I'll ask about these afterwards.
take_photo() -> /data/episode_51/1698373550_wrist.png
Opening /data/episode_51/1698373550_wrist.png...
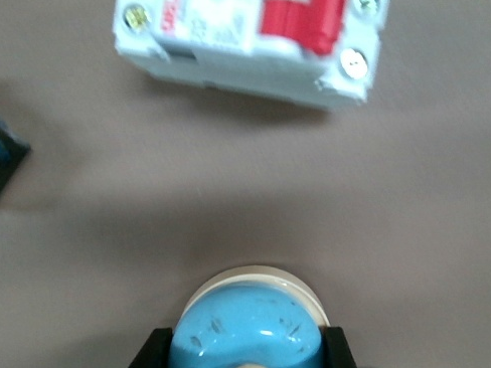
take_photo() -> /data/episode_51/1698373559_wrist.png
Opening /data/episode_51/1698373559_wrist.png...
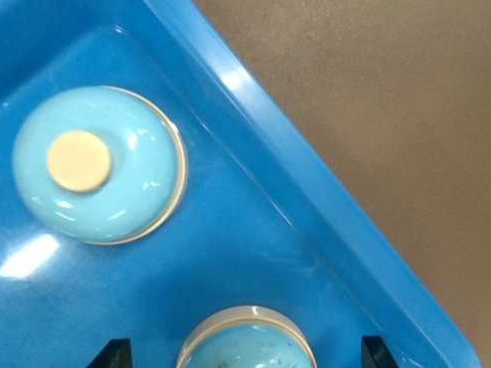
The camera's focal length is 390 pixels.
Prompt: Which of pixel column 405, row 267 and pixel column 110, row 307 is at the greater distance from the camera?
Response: Comparing how far pixel column 405, row 267 and pixel column 110, row 307 are from the camera, the farther is pixel column 110, row 307.

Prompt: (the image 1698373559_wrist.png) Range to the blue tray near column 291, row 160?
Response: The blue tray near column 291, row 160 has a depth from the camera of 145 mm.

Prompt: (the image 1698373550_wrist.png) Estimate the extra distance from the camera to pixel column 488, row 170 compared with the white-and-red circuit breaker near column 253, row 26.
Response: The additional distance from the camera to pixel column 488, row 170, beyond the white-and-red circuit breaker near column 253, row 26, is 66 mm.

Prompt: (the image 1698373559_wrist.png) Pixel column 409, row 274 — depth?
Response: The camera sees pixel column 409, row 274 at a depth of 148 mm.

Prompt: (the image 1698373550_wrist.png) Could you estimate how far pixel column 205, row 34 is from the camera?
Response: The distance between the lens and pixel column 205, row 34 is 94 mm.

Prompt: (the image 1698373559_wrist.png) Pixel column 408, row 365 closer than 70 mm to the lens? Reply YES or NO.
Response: NO

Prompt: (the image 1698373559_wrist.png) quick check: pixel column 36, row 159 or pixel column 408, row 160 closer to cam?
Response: Between pixel column 36, row 159 and pixel column 408, row 160, the lens is nearest to pixel column 36, row 159.

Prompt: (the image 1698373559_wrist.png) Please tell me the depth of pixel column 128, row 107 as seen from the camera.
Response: The range from the camera to pixel column 128, row 107 is 142 mm.

